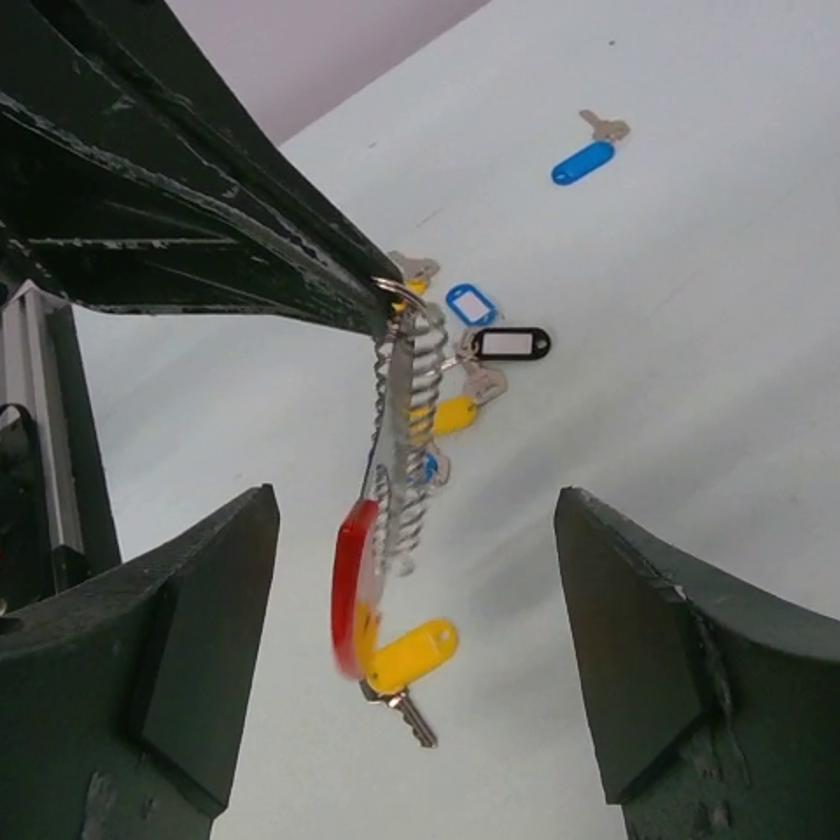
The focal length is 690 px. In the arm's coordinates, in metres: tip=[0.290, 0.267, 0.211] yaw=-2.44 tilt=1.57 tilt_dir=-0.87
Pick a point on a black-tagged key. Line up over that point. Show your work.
Black-tagged key: pixel (515, 343)
Spot straight below the gripper: (581, 729)
Gap right in the picture ≈ -0.005 m
Gap up in the picture ≈ 0.217 m
Picture right, in the arm's axes = (cos(yaw), sin(yaw)) = (cos(-2.44), sin(-2.44)) = (-0.764, -0.645)
Picture up, in the arm's axes = (-sin(yaw), cos(yaw)) = (0.645, -0.764)
Move = gap right · picture right + gap up · picture up = -0.005 · (-0.764, -0.645) + 0.217 · (0.645, -0.764) = (0.144, -0.163) m
Goal = tip + move = (0.290, 0.267) + (0.144, -0.163) = (0.434, 0.104) m
Length of the move = √(0.144² + (-0.163)²) = 0.217 m
Lined up already (within 0.02 m)? 0.217 ≥ 0.02, so no
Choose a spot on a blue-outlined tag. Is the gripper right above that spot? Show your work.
Blue-outlined tag: pixel (469, 303)
Spot straight below the gripper: (581, 729)
Gap right in the picture ≈ -0.032 m
Gap up in the picture ≈ 0.266 m
Picture right, in the arm's axes = (cos(yaw), sin(yaw)) = (cos(-2.44), sin(-2.44)) = (-0.764, -0.645)
Picture up, in the arm's axes = (-sin(yaw), cos(yaw)) = (0.645, -0.764)
Move = gap right · picture right + gap up · picture up = -0.032 · (-0.764, -0.645) + 0.266 · (0.645, -0.764) = (0.196, -0.183) m
Goal = tip + move = (0.290, 0.267) + (0.196, -0.183) = (0.486, 0.084) m
Length of the move = √(0.196² + (-0.183)²) = 0.268 m
Lined up (within 0.02 m)? 0.268 ≥ 0.02, so no
